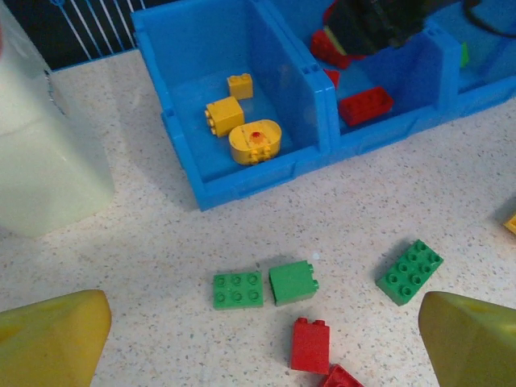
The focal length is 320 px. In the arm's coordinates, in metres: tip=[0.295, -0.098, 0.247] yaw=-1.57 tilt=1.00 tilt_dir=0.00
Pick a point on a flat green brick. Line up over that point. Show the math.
Flat green brick: pixel (237, 290)
Spot straight below the gripper: (262, 353)
Gap right in the picture ≈ -0.025 m
Gap up in the picture ≈ 0.054 m
Picture right, in the arm's axes = (cos(yaw), sin(yaw)) = (cos(-1.57), sin(-1.57)) = (0.001, -1.000)
Picture up, in the arm's axes = (-sin(yaw), cos(yaw)) = (1.000, 0.001)
Move = gap right × picture right + gap up × picture up = -0.025 × (0.001, -1.000) + 0.054 × (1.000, 0.001) = (0.054, 0.025) m
Target = tip + move = (0.295, -0.098) + (0.054, 0.025) = (0.349, -0.073) m
Distance to move = √(0.054² + 0.025²) = 0.060 m
Lined up before the move (within 0.02 m)? 0.060 ≥ 0.02, so no
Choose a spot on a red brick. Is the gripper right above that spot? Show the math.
Red brick: pixel (310, 345)
Spot straight below the gripper: (262, 353)
Gap right in the picture ≈ 0.042 m
Gap up in the picture ≈ 0.005 m
Picture right, in the arm's axes = (cos(yaw), sin(yaw)) = (cos(-1.57), sin(-1.57)) = (0.001, -1.000)
Picture up, in the arm's axes = (-sin(yaw), cos(yaw)) = (1.000, 0.001)
Move = gap right × picture right + gap up × picture up = 0.042 × (0.001, -1.000) + 0.005 × (1.000, 0.001) = (0.005, -0.042) m
Target = tip + move = (0.295, -0.098) + (0.005, -0.042) = (0.300, -0.140) m
Distance to move = √(0.005² + (-0.042)²) = 0.042 m
Lined up (within 0.02 m)? 0.042 ≥ 0.02, so no
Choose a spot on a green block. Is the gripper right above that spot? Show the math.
Green block: pixel (293, 281)
Spot straight below the gripper: (262, 353)
Gap right in the picture ≈ 0.029 m
Gap up in the picture ≈ 0.060 m
Picture right, in the arm's axes = (cos(yaw), sin(yaw)) = (cos(-1.57), sin(-1.57)) = (0.001, -1.000)
Picture up, in the arm's axes = (-sin(yaw), cos(yaw)) = (1.000, 0.001)
Move = gap right × picture right + gap up × picture up = 0.029 × (0.001, -1.000) + 0.060 × (1.000, 0.001) = (0.060, -0.029) m
Target = tip + move = (0.295, -0.098) + (0.060, -0.029) = (0.355, -0.127) m
Distance to move = √(0.060² + (-0.029)²) = 0.067 m
Lined up (within 0.02 m)? 0.067 ≥ 0.02, so no
